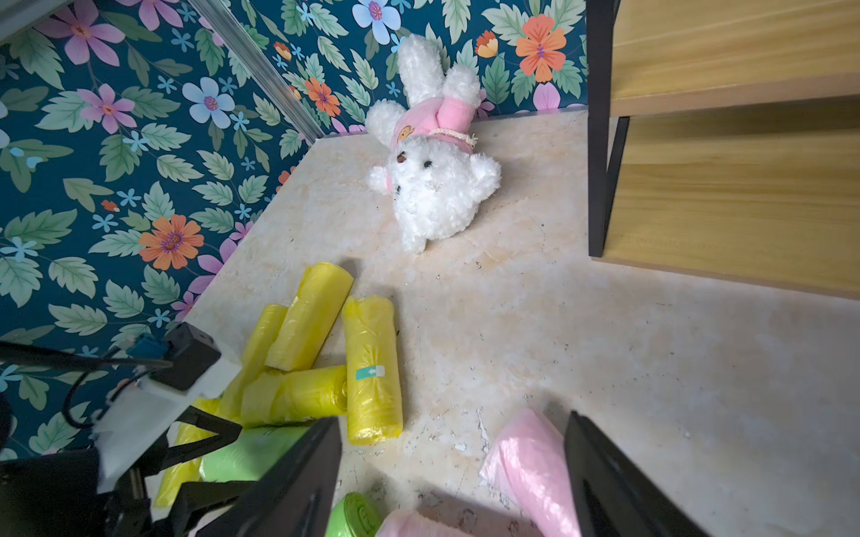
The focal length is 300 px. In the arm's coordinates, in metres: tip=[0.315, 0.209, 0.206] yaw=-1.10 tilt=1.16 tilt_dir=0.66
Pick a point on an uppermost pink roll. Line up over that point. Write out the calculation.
Uppermost pink roll: at (531, 465)
Spot straight below the gripper: (538, 475)
Gap right in the image ~ -0.004 m
Gap up in the image ~ 0.006 m
Image right, in the arm's axes = (cos(yaw), sin(yaw)) = (cos(-1.10), sin(-1.10)) = (0.454, -0.891)
Image up, in the arm's axes = (-sin(yaw), cos(yaw)) = (0.891, 0.454)
Move = gap right * image right + gap up * image up = -0.004 * (0.454, -0.891) + 0.006 * (0.891, 0.454) = (0.004, 0.006) m
Target = tip + move = (0.315, 0.209) + (0.004, 0.006) = (0.319, 0.215) m
Length of the move = sqrt(0.004**2 + 0.006**2) = 0.007 m
Lined up to begin with (within 0.02 m)? 0.007 < 0.02, so yes
